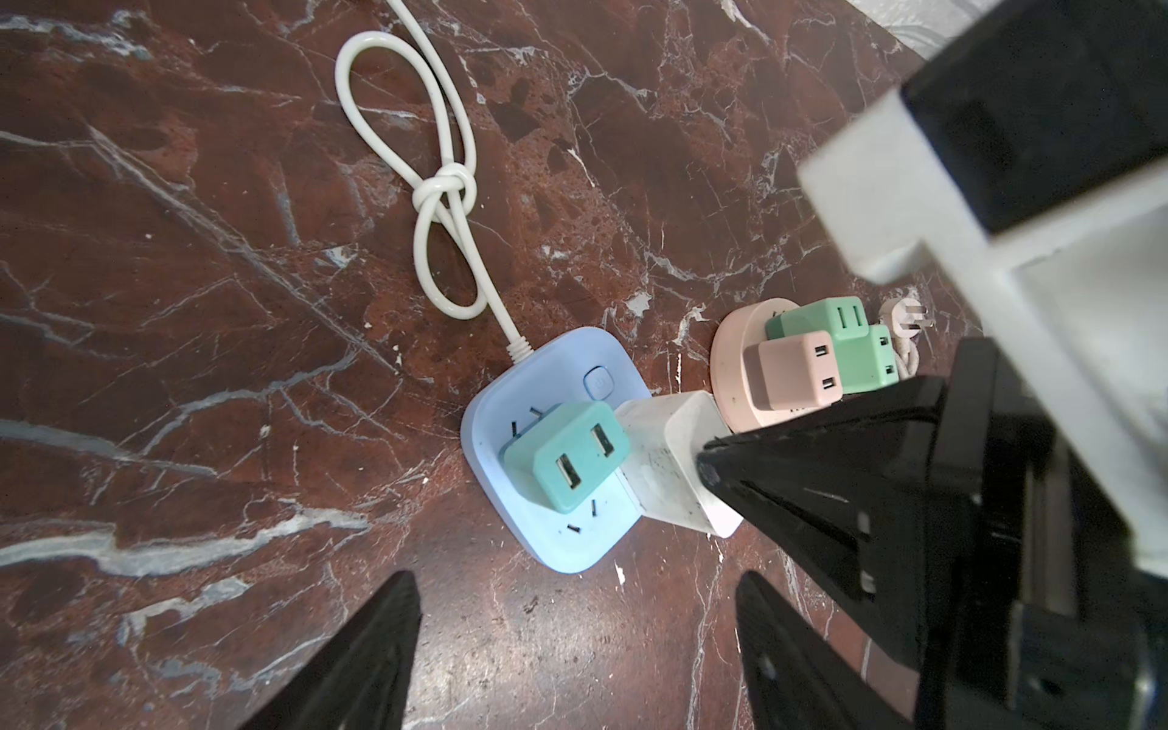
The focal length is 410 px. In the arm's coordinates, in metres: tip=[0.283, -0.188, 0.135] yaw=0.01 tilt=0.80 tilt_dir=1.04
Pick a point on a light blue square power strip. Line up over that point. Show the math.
Light blue square power strip: at (569, 541)
Where the gripper would land: (457, 523)
Error right in the image ≈ 0.047 m
Error up in the image ≈ -0.007 m
Image right, in the arm's axes = (cos(yaw), sin(yaw)) = (cos(0.01), sin(0.01)) = (1.000, 0.010)
Image up, in the arm's axes = (-sin(yaw), cos(yaw)) = (-0.010, 1.000)
Move = error right · image right + error up · image up = 0.047 · (1.000, 0.010) + (-0.007) · (-0.010, 1.000) = (0.047, -0.007) m
New position = tip + move = (0.283, -0.188) + (0.047, -0.007) = (0.330, -0.195) m
Distance to move = √(0.047² + (-0.007)²) = 0.048 m
Lined up before moving (within 0.02 m)? 0.048 ≥ 0.02, so no
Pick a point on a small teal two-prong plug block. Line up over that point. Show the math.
Small teal two-prong plug block: at (569, 452)
Where the gripper would land: (457, 523)
Error right in the image ≈ 0.023 m
Error up in the image ≈ 0.032 m
Image right, in the arm's axes = (cos(yaw), sin(yaw)) = (cos(0.01), sin(0.01)) = (1.000, 0.010)
Image up, in the arm's axes = (-sin(yaw), cos(yaw)) = (-0.010, 1.000)
Move = error right · image right + error up · image up = 0.023 · (1.000, 0.010) + 0.032 · (-0.010, 1.000) = (0.023, 0.032) m
New position = tip + move = (0.283, -0.188) + (0.023, 0.032) = (0.306, -0.156) m
Distance to move = √(0.023² + 0.032²) = 0.039 m
Lined up before moving (within 0.02 m)? 0.039 ≥ 0.02, so no
